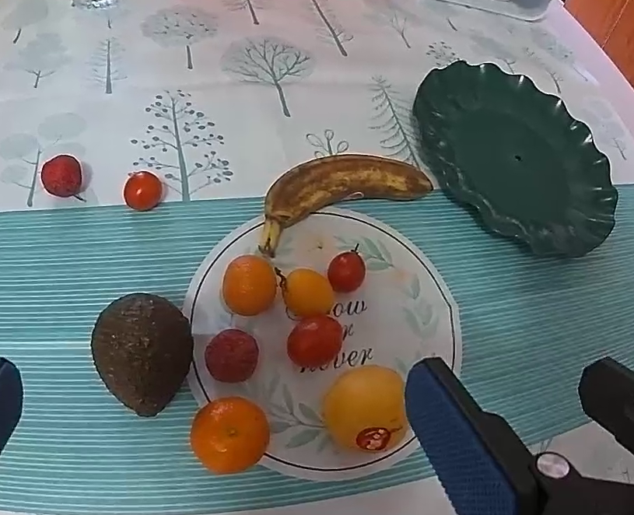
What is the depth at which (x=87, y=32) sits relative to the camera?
444 millimetres

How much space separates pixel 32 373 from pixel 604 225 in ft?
1.658

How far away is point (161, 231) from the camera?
34.3 centimetres

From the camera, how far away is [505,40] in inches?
23.18

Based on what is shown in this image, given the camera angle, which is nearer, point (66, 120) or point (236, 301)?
point (236, 301)

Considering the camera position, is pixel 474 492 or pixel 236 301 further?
pixel 236 301

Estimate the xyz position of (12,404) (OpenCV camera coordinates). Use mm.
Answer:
(-70, 37, 93)

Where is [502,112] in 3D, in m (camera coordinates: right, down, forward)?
(0.212, -0.152, 0.484)

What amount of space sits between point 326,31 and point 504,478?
0.526 m

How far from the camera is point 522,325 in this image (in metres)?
0.369

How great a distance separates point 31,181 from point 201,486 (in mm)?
275

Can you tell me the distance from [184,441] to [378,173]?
242 mm

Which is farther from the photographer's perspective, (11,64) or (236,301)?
(11,64)

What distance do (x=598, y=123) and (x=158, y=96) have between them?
547mm

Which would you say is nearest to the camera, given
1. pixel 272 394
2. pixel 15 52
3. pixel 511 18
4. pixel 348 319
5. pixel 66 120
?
pixel 272 394

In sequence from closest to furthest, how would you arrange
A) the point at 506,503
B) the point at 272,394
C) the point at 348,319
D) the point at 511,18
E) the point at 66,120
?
1. the point at 506,503
2. the point at 272,394
3. the point at 348,319
4. the point at 66,120
5. the point at 511,18

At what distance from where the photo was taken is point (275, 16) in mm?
508

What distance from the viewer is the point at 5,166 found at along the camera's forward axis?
1.115 ft

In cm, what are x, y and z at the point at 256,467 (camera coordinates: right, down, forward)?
(-3.3, 13.1, 27.8)

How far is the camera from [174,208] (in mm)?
356

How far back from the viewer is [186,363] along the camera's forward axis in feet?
0.882

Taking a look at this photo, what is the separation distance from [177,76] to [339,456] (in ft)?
1.200

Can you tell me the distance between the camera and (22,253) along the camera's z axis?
0.308 metres
